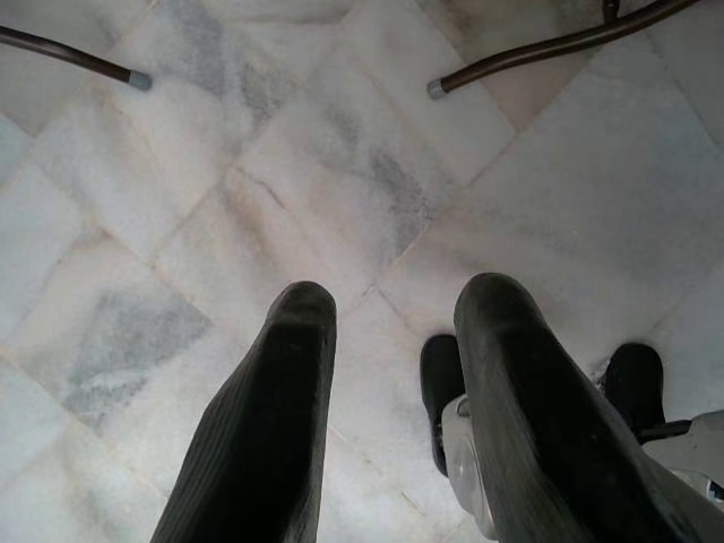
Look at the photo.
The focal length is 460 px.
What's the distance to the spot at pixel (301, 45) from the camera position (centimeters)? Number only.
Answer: 66.0
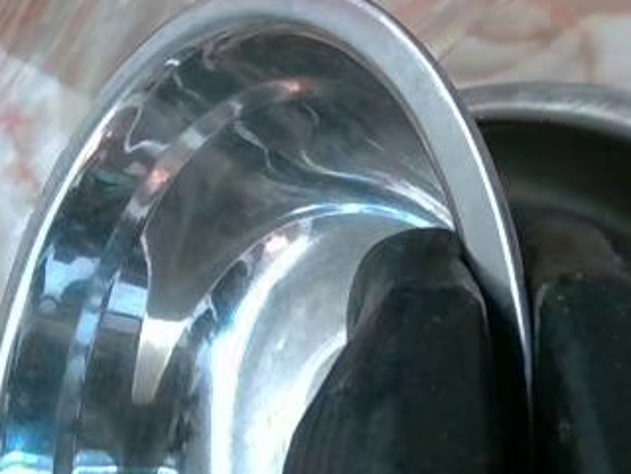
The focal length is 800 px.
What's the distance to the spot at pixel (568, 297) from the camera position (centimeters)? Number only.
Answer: 6.8
